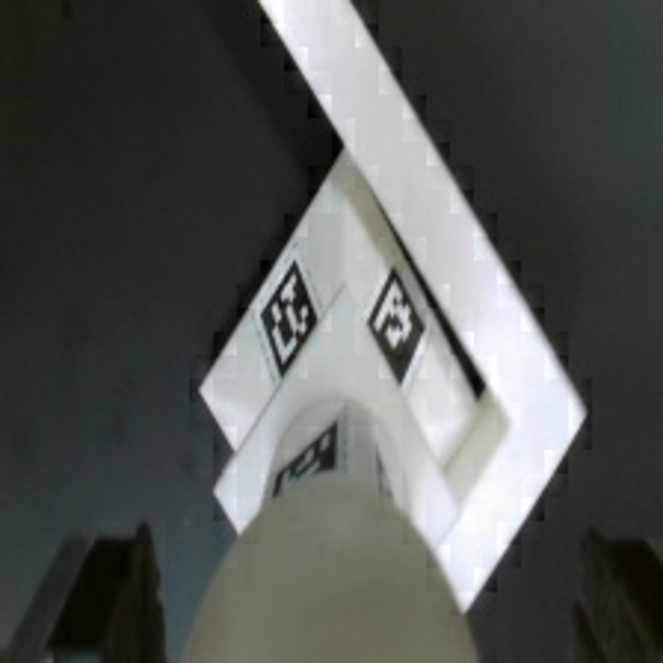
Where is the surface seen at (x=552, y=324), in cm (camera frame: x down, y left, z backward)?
(-0.1, -9.4, -20.4)

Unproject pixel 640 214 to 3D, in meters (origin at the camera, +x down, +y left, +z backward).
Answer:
(-0.026, -0.128, -0.196)

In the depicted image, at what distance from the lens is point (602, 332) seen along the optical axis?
0.204 m

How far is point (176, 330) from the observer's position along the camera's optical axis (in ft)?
0.682

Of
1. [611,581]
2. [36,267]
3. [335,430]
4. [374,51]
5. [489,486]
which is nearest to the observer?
[611,581]

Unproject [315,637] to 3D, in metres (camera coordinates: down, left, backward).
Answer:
(0.027, 0.003, -0.073)

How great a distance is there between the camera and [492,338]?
0.174m

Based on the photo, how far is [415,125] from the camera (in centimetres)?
16.3

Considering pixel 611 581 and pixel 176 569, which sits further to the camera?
pixel 176 569

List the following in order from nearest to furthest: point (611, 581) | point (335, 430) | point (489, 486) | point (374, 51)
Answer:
point (611, 581), point (335, 430), point (374, 51), point (489, 486)

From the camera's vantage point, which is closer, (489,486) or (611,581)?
(611,581)

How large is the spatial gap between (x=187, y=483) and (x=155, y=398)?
2.7 cm

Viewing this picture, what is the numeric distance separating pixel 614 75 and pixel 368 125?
0.106 meters

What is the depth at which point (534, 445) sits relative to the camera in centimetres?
18.0

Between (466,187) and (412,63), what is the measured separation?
3.7cm

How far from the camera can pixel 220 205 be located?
0.200 metres

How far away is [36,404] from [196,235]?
8.8cm

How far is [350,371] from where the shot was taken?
0.140 meters

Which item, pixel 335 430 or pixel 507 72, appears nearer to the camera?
pixel 335 430

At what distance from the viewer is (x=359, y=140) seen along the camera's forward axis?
0.164 meters

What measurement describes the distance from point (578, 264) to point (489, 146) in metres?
0.048

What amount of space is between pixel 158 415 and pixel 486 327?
0.145 meters

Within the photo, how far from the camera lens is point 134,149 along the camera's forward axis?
0.197 metres
